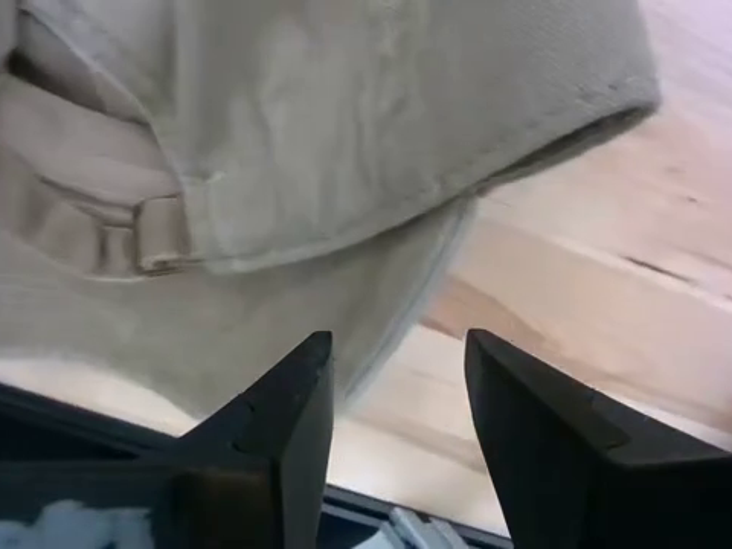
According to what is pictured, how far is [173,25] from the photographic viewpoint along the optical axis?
0.116m

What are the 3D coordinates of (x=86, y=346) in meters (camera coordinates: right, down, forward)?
(-0.091, 0.024, 0.160)

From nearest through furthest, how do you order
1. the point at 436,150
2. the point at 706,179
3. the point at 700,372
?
the point at 436,150 → the point at 706,179 → the point at 700,372

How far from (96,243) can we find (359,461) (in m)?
0.138

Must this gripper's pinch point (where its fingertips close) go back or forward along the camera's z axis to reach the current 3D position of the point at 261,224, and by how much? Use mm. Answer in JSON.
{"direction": "forward", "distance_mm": 23}

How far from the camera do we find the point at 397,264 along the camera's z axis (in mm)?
134

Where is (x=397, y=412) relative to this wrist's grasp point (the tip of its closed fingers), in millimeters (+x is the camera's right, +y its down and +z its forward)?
(3, 36, 88)

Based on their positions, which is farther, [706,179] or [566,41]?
[706,179]

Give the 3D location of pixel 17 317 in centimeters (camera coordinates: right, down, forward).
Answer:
(-10.9, 1.4, 15.3)

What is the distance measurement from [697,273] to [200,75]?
15.2 centimetres

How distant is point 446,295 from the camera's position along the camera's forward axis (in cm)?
16.2

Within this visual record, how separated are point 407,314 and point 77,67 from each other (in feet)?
0.350

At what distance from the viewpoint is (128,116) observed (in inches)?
5.24

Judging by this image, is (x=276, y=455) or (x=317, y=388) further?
(x=317, y=388)

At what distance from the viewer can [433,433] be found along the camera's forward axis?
0.664ft

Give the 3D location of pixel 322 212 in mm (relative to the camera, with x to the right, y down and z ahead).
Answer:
(-11, -16, 125)

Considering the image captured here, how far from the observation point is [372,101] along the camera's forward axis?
11.3 cm

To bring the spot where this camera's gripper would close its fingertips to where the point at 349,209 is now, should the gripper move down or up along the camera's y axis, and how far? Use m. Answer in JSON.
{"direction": "up", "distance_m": 0.035}

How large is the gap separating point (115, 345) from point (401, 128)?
4.62 inches

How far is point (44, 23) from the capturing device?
11.6cm

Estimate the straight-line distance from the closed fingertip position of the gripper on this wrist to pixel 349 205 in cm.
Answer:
4.0

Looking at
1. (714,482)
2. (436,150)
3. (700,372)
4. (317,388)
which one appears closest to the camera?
(714,482)

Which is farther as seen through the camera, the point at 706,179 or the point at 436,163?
the point at 706,179

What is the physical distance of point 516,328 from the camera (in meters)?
0.168

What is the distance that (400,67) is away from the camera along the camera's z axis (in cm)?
10.8

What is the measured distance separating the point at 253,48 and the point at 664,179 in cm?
11.3

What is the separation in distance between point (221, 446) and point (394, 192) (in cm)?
7.3
